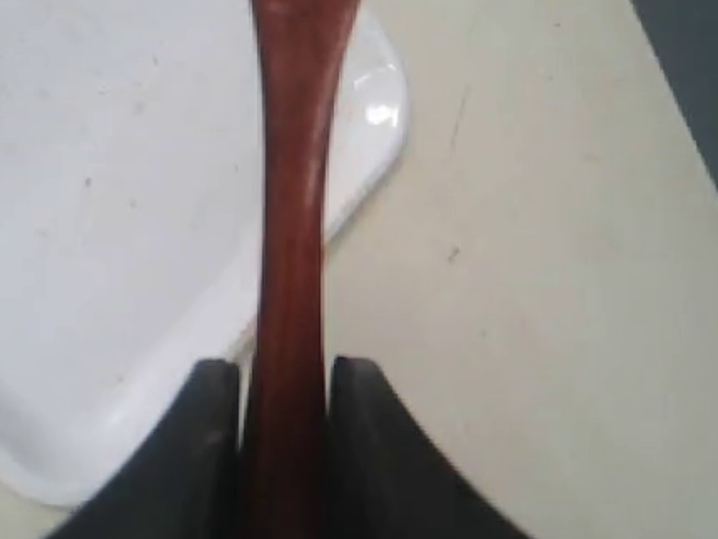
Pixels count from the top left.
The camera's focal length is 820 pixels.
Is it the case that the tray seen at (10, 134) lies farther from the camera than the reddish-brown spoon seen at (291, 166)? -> Yes.
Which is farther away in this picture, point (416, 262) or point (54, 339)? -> Point (416, 262).
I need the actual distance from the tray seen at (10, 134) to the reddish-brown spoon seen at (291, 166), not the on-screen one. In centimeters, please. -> Around 15.0 cm.
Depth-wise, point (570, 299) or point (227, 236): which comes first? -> Point (227, 236).
